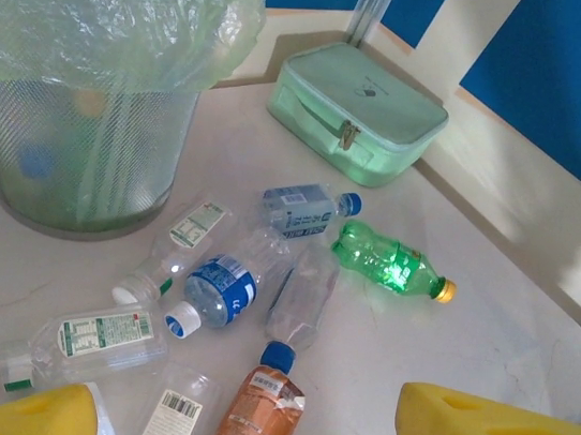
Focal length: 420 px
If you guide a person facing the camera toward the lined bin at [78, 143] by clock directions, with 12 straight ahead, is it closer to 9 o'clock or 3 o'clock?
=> 3 o'clock
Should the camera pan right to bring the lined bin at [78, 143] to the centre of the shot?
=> no
